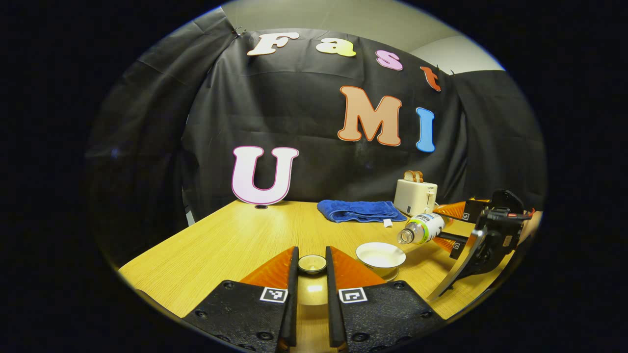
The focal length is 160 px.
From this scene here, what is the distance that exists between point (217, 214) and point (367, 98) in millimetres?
878

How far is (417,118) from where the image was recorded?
697 mm

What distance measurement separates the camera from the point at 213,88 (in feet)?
1.814

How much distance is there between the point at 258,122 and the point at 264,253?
613 mm

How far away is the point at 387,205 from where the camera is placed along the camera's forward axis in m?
0.619

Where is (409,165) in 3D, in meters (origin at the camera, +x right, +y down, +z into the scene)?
(0.542, -0.098, 0.743)

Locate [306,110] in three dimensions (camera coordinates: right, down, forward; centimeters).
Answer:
(-2.2, -36.8, 65.2)

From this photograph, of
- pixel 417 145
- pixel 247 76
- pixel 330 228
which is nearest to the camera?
pixel 330 228

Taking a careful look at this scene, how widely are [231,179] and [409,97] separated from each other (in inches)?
43.10

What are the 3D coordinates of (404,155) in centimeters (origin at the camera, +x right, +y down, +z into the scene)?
(49.5, -16.0, 72.9)

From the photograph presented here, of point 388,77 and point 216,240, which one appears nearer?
point 216,240

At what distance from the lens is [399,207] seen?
0.658 metres

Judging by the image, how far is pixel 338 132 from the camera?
0.681 meters

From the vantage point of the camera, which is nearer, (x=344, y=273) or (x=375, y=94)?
(x=344, y=273)

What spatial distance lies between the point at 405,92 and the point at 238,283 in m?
1.078

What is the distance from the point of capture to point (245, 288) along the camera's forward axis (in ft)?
0.212

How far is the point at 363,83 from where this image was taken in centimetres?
64.2

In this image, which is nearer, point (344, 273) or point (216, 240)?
point (344, 273)

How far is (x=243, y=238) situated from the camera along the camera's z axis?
13.00 inches

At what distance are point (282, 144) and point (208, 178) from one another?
1.328 ft

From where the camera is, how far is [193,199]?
2.080ft

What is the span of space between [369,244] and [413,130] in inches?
31.92

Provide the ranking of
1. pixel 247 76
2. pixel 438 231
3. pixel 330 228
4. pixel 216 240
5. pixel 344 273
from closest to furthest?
pixel 344 273 → pixel 438 231 → pixel 216 240 → pixel 330 228 → pixel 247 76
